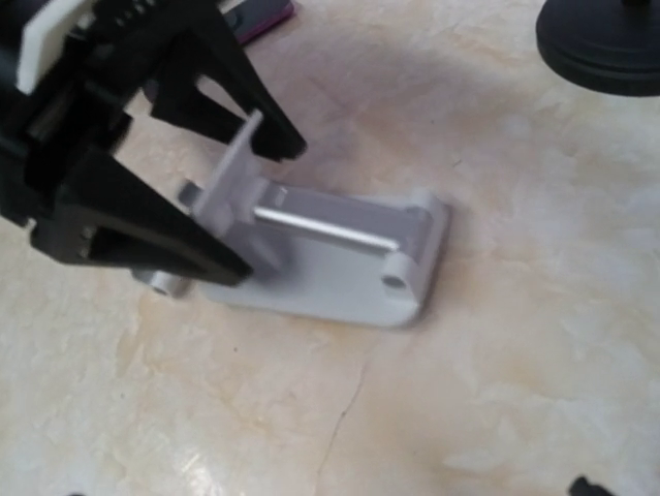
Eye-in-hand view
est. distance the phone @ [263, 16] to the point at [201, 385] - 31.8 cm
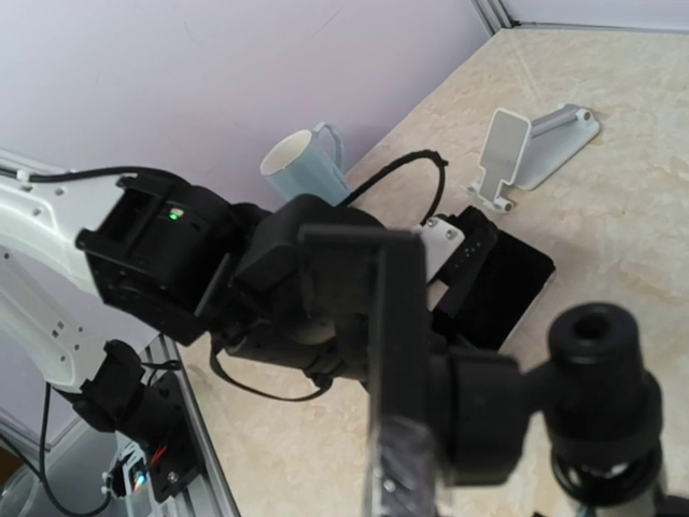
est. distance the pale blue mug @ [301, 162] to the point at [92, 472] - 48.9 cm
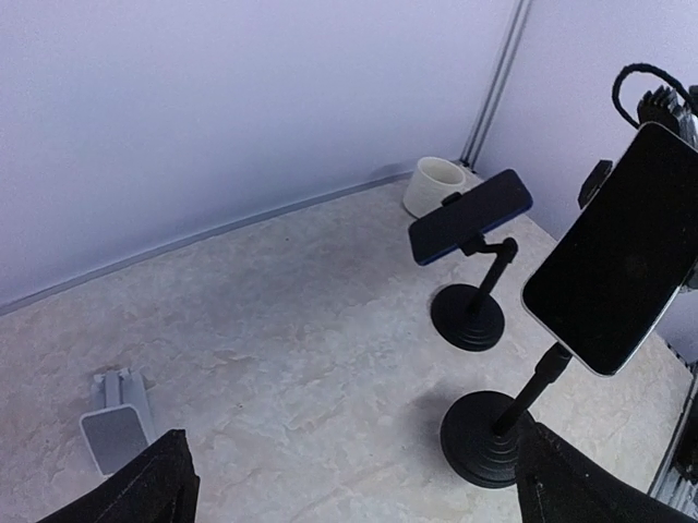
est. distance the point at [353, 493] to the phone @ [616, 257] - 32.7 cm
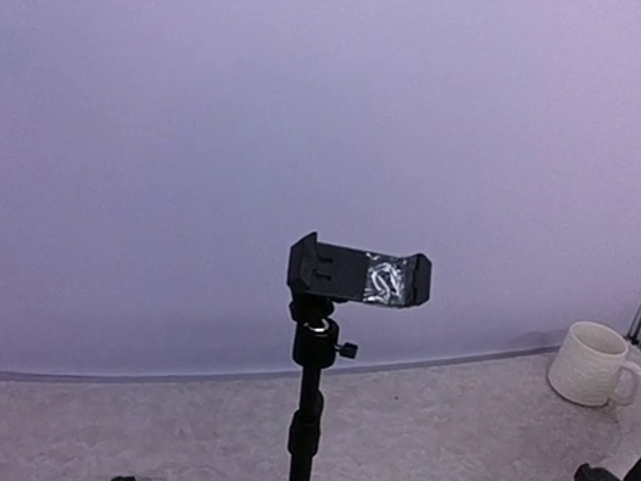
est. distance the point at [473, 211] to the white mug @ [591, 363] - 25.8 cm
